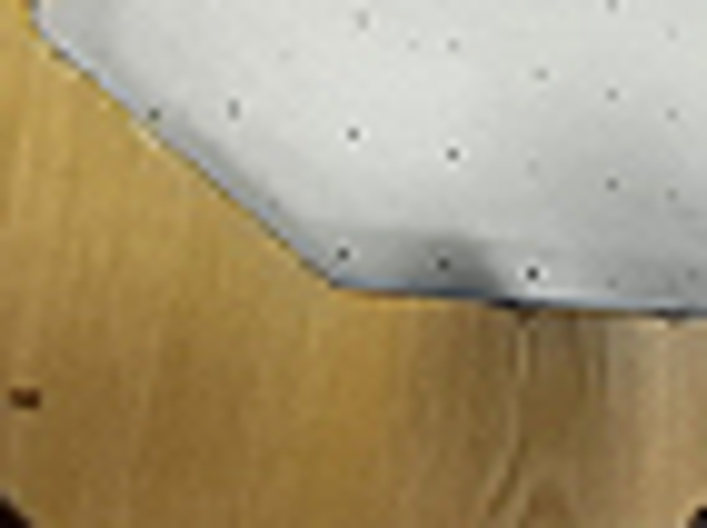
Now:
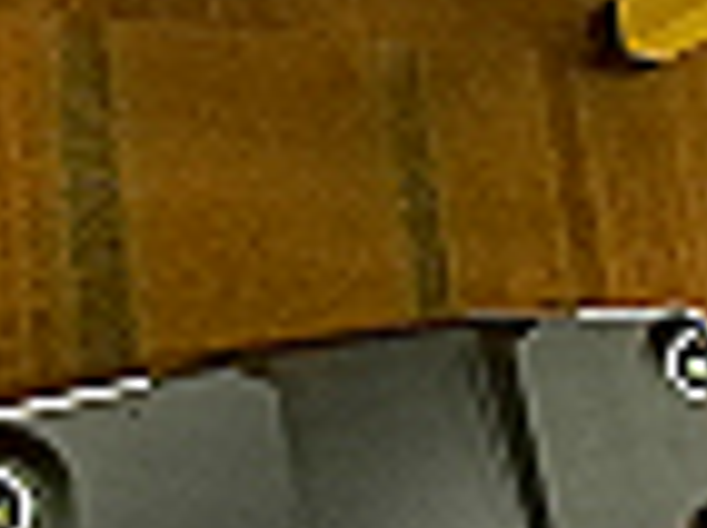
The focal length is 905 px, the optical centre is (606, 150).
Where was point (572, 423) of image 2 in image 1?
out of view
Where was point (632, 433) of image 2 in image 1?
out of view
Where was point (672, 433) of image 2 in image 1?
out of view
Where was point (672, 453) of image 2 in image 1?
out of view
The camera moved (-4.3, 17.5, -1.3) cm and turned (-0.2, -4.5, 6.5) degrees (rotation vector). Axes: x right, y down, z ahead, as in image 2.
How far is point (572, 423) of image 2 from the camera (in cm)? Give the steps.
Same point in image 1: out of view, so can't triangulate
Depth ~ 72.2 cm
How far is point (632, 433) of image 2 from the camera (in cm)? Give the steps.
Same point in image 1: out of view, so can't triangulate
Depth ~ 75.1 cm
